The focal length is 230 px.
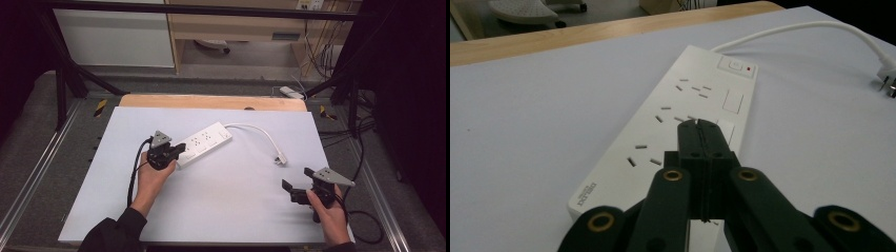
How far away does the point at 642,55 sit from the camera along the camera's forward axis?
0.929ft

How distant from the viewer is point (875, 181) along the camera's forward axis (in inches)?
7.56

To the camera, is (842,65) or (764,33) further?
(842,65)

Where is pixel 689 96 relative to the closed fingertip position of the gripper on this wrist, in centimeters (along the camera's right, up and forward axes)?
(0.5, 3.4, 8.9)

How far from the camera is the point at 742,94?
0.214 metres

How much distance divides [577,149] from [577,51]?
14.9cm

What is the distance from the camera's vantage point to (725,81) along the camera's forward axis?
224 millimetres

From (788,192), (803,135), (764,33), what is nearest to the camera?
(788,192)

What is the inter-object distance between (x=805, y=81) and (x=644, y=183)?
251 millimetres

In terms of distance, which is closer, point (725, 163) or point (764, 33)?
point (725, 163)

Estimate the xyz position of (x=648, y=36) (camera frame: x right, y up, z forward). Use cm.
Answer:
(-3.5, 12.6, 31.9)

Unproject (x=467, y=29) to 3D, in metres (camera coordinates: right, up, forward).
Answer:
(-0.939, 0.445, 1.036)

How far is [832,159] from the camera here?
203 mm

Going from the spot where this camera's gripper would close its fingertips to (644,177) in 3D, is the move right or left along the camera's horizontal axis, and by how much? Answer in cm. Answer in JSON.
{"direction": "left", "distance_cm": 2.8}

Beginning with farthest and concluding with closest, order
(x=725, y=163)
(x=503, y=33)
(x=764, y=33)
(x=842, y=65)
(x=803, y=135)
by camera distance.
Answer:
1. (x=503, y=33)
2. (x=842, y=65)
3. (x=764, y=33)
4. (x=803, y=135)
5. (x=725, y=163)

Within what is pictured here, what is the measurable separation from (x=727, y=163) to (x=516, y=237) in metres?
0.137

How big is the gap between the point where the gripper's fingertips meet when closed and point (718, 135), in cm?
2.3

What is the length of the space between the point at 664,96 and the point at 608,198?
98 mm

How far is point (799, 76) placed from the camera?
0.963ft

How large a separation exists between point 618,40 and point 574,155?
18.6 cm

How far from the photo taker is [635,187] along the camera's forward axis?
13.9 cm

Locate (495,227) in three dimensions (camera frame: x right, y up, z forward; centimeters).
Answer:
(-10.8, -6.2, 13.8)

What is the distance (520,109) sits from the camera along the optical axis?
0.667 ft

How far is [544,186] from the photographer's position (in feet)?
0.519

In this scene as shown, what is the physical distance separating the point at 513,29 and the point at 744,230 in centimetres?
186.9

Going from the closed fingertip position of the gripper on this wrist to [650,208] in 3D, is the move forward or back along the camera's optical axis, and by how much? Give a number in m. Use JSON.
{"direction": "back", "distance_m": 0.054}

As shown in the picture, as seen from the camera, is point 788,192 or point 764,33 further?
point 764,33
